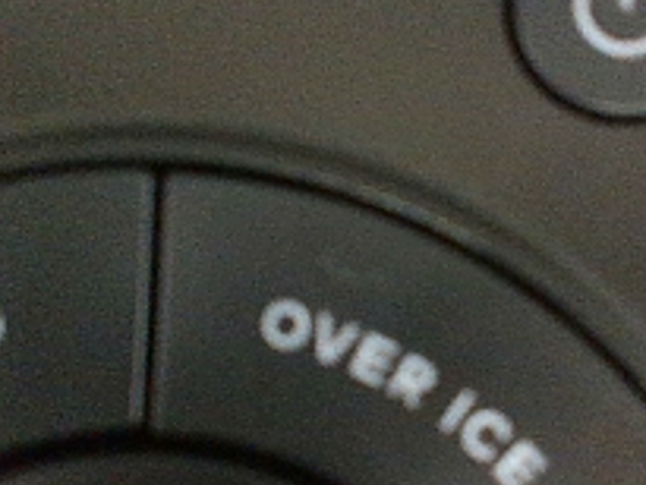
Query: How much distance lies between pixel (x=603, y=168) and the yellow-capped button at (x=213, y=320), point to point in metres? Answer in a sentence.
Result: I don't see a yellow-capped button.
Query: At what distance from the camera does the round power button appear in metres? Answer in a sentence.
Result: Seen from the camera, the round power button lies at a depth of 0.049 m.
